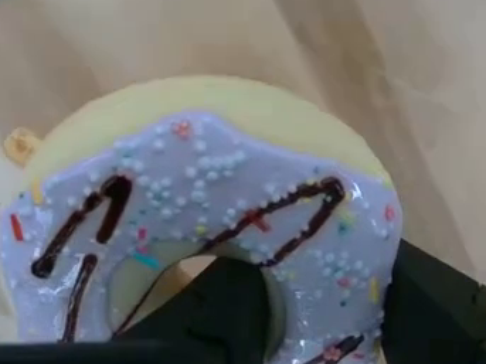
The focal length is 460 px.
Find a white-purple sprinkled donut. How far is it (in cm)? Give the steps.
Location: (196, 227)
Edges: (14, 201), (392, 275)
Size in the image = sqrt((392 - 14)^2 + (275 - 201)^2) = 385 px
Real size: about 6.8 cm
Depth = focal length * real size / size in the image = 460 * 6.8 / 385 = 8.1 cm
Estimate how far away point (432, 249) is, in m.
0.167
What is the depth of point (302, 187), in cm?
7.6
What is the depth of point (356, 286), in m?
0.084
